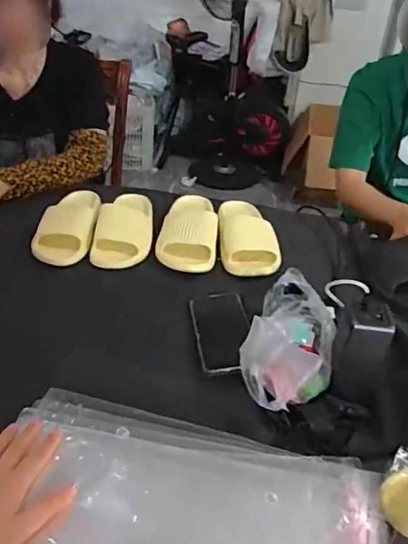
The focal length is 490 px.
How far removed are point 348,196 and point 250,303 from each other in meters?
0.438

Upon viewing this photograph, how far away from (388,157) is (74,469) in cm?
98.9

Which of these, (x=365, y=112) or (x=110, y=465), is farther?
(x=365, y=112)

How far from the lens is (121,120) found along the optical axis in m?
1.660

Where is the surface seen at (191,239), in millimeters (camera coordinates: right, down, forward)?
(-23, -60, 884)

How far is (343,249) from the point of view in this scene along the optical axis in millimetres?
944

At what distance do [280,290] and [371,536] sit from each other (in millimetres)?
340

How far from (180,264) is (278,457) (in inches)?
15.50

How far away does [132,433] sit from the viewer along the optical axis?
55.0 centimetres

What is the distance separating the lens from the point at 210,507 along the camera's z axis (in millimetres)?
467

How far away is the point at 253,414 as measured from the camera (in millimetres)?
635

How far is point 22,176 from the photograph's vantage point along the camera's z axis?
1093 millimetres

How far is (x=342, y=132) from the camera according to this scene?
1.182 meters

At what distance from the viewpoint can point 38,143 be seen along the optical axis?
1334 mm

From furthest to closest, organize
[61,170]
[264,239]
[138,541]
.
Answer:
[61,170], [264,239], [138,541]

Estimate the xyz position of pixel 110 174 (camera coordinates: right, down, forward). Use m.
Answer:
(-0.320, -0.333, 1.630)

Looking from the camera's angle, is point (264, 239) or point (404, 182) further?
point (404, 182)

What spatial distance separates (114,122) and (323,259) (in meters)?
1.028

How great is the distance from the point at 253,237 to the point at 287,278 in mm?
224

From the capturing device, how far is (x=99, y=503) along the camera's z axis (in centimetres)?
47.2

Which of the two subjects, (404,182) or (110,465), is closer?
(110,465)

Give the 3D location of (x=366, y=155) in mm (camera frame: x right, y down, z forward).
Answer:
(376, -272, 1164)

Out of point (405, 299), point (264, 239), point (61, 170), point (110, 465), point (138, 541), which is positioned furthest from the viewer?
point (61, 170)
